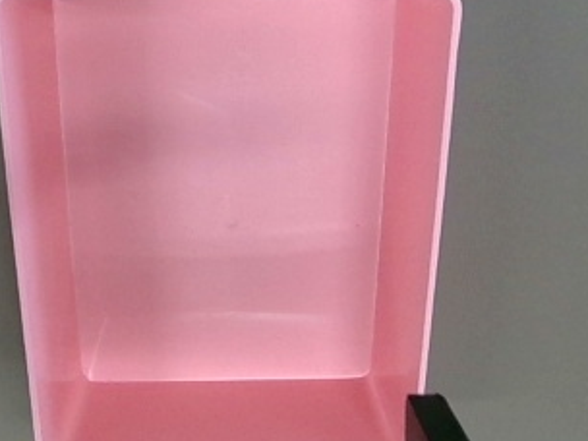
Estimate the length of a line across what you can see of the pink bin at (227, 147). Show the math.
Actual size ≈ 24.1 cm
Opposite edges: (14, 238), (437, 231)
Size in pixels = sqrt((437 - 14)^2 + (238 - 231)^2) = 423 px
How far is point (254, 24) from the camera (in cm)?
48.1
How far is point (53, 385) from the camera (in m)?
0.494
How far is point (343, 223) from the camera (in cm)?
52.7
